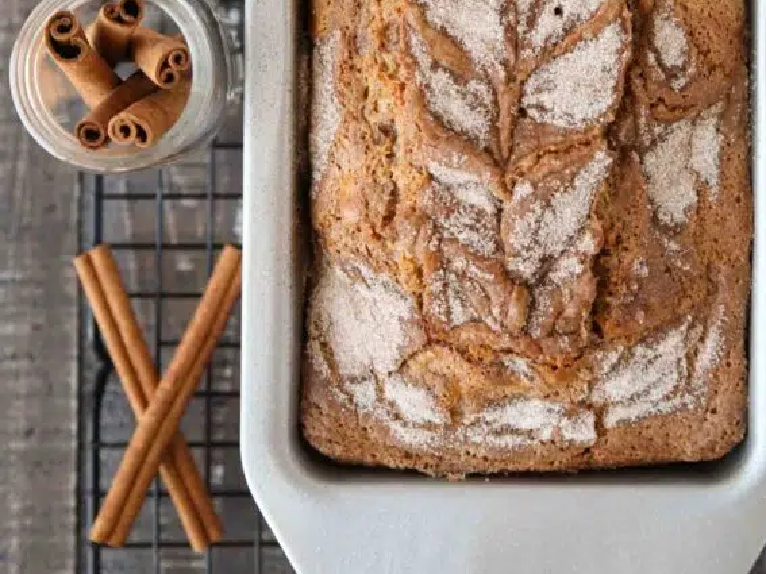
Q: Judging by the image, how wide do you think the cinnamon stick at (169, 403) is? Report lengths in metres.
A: approx. 0.010m
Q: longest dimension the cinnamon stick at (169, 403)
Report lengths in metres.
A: approx. 0.091m
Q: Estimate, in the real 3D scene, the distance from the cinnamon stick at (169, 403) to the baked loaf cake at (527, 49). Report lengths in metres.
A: approx. 0.154m
